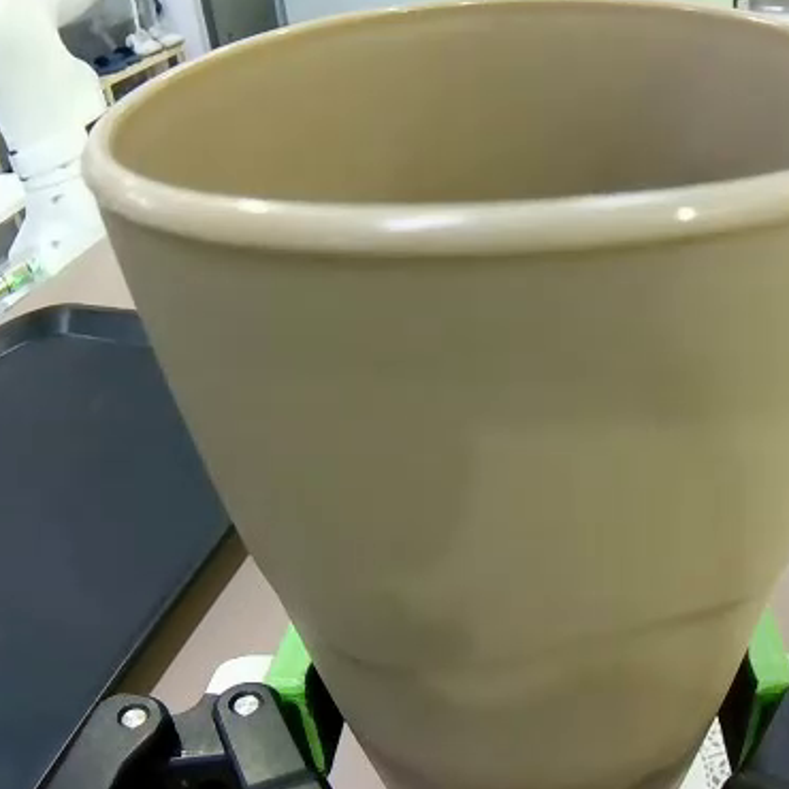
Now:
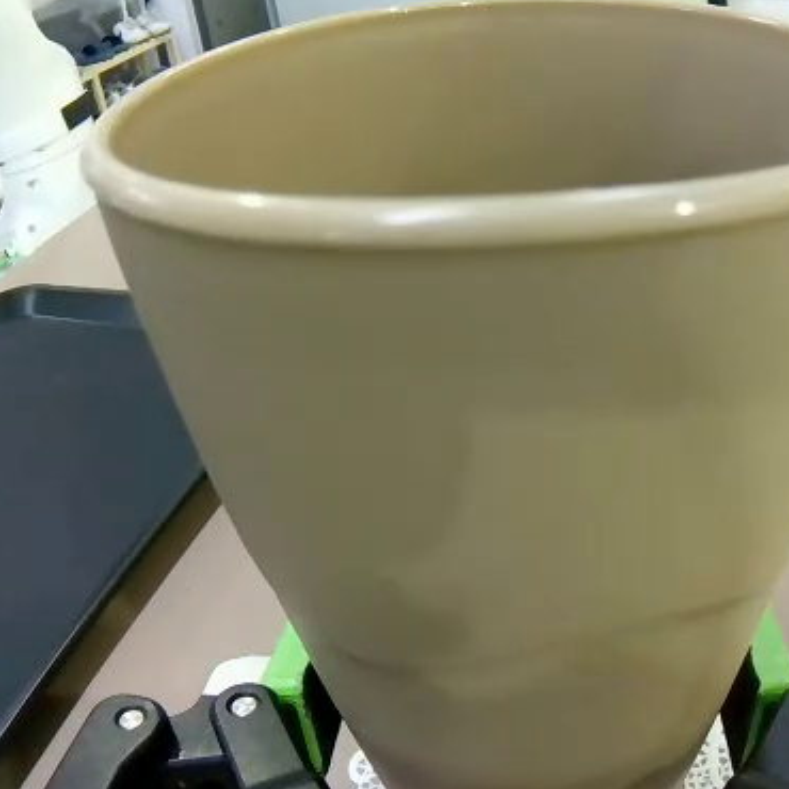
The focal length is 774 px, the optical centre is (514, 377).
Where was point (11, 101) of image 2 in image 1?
[33, 115]
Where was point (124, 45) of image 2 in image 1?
[136, 57]
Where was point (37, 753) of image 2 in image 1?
hidden
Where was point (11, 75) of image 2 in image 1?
[36, 92]
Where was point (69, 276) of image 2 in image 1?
[101, 296]
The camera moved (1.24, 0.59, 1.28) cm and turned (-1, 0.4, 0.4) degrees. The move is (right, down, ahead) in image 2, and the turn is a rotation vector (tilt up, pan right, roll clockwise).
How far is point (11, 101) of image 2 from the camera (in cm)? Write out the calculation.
In image 1: (33, 115)
Lens distortion: too large to triangulate
Depth by eye ≈ 56.4 cm
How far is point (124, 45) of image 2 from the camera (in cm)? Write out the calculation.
In image 1: (136, 57)
Lens distortion: too large to triangulate
Depth by eye ≈ 272.3 cm
